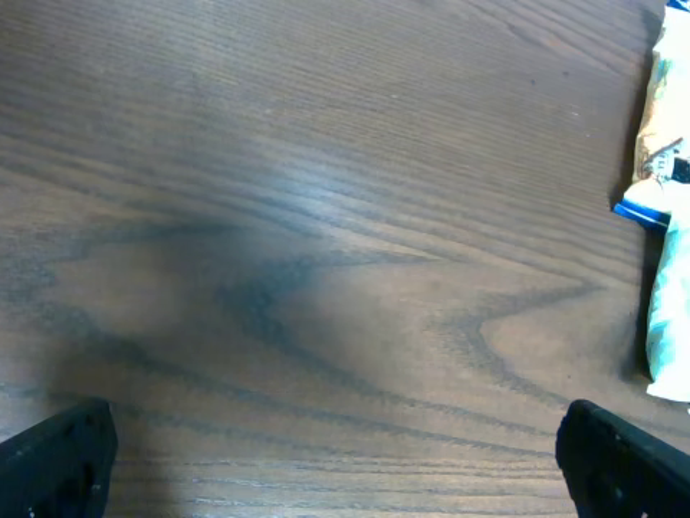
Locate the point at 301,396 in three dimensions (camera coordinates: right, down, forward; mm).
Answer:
(-19, 59, 199)

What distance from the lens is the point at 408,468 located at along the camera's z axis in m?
0.206

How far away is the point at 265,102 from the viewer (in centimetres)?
24.0

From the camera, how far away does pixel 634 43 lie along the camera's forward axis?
0.388 m

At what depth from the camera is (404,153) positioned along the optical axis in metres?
0.263

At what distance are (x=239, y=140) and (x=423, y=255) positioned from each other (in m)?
0.110

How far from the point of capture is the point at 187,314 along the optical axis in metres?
0.193

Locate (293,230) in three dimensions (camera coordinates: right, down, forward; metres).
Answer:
(-0.024, -0.013, 0.222)

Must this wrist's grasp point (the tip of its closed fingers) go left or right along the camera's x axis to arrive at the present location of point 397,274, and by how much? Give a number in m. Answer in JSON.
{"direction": "right", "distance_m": 0.029}

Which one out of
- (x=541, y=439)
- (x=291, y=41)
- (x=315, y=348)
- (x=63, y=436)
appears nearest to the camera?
(x=63, y=436)

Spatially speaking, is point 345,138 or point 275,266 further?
point 345,138

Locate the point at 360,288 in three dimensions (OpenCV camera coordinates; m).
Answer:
(0.007, 0.014, 0.226)

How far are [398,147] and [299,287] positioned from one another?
0.336 feet

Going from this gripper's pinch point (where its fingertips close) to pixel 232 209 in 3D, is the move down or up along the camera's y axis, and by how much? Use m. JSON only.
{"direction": "up", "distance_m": 0.057}

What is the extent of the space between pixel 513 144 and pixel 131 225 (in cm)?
22.9

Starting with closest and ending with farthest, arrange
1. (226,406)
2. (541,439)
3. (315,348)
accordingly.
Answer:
(226,406) < (315,348) < (541,439)

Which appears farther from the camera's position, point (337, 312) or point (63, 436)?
point (337, 312)

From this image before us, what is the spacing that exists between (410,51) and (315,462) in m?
0.240

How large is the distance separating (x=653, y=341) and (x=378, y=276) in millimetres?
166

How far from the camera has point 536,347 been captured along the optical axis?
252mm

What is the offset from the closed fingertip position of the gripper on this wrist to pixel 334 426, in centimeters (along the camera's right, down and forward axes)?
(-0.2, 3.8, 10.5)

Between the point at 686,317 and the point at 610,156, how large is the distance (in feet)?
0.403

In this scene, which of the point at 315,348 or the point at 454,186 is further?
the point at 454,186

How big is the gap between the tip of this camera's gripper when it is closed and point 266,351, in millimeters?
110

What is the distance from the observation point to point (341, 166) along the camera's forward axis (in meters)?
0.244

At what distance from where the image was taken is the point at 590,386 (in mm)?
257

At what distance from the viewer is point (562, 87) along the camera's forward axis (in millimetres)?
334
